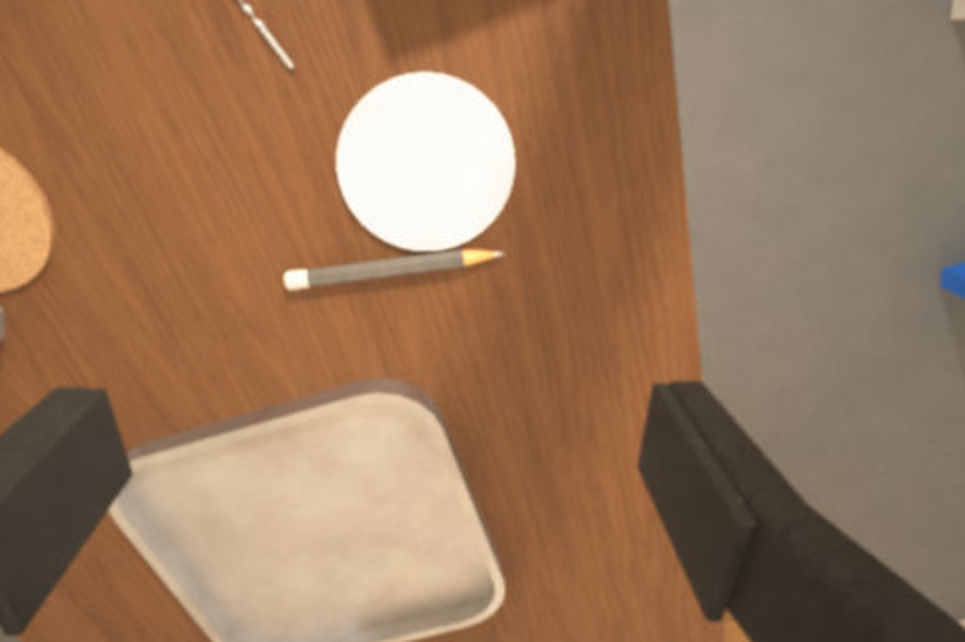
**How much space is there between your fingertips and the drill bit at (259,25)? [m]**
Roughly 0.233 m.

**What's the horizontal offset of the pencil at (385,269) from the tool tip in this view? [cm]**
Left by 2.2 cm.

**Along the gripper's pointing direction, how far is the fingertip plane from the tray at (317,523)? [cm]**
Roughly 21.0 cm.

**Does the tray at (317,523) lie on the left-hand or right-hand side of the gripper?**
Left.

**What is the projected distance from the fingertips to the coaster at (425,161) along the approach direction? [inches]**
Roughly 8.3 in.

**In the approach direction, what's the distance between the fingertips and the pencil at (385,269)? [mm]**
Roughly 205 mm.

